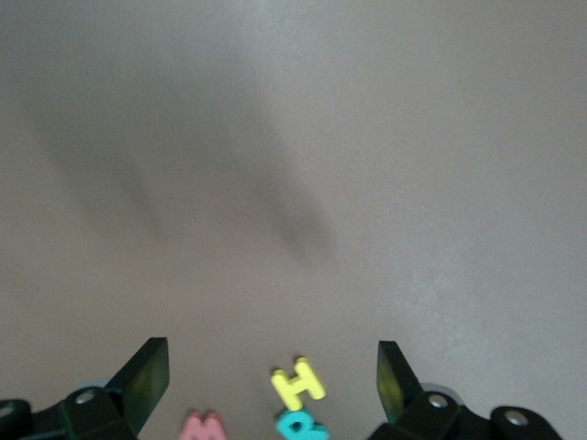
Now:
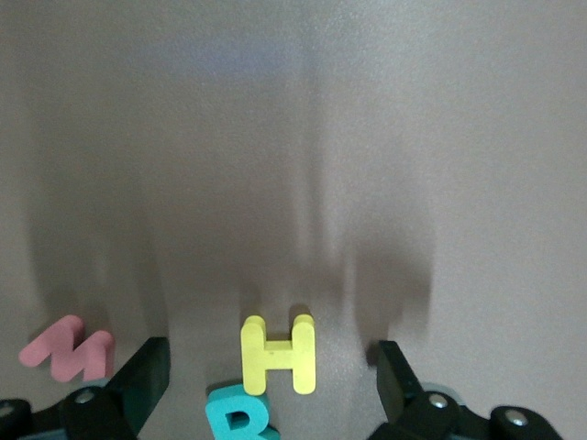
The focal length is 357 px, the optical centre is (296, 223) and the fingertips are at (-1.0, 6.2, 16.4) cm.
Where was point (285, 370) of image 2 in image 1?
[304, 391]
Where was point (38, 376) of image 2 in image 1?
out of view
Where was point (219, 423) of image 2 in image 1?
[288, 432]
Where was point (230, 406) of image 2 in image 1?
[289, 421]
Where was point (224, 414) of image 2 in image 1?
[288, 426]
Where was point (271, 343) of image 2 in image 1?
[291, 380]
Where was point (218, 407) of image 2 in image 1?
[283, 424]
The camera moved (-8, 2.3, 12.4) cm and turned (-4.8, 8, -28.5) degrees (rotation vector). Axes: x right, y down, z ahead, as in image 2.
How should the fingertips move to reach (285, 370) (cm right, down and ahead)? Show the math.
Same point in image 1: (304, 391)
Lens distortion: small
With the camera's turn undone = (304, 391) rotated by (4.8, -8, 28.5) degrees = (183, 332)
Shift in x = 183 - 285 = -102 px
Pixels from centre = 183 - 296 = -113 px
Depth = (focal length * move right - pixels from centre * move ahead) / shift = (357 * (-8) - (-113) * 12.4) / (-102) = (-2856 - (-1401.2)) / (-102) = -1454.8 / (-102) = 14.3 cm
Right of the camera = (x - centre x) * depth / focal length = (285 - 296) * 14.3 / 357 = -0.4 cm
Down from the camera = (y - centre y) * depth / focal length = (370 - 223) * 14.3 / 357 = 5.9 cm
Offset = (right, down, depth) - fingertips = (-0.4, 5.9, 14.3) - (-1.0, 6.2, 16.4) = (0.6, -0.3, -2.1) cm
Between the fingers? yes
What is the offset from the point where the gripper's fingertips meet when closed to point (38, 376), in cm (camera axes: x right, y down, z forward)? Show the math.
Same point in image 1: out of view, so can't triangulate
Depth by eye ~ 15.1 cm
Right of the camera ~ -11.1 cm
Down from the camera ~ 6.5 cm
Offset = (right, down, depth) - fingertips = (-11.1, 6.5, 15.1) - (-1.0, 6.2, 16.4) = (-10.1, 0.3, -1.3) cm
Between the fingers? no
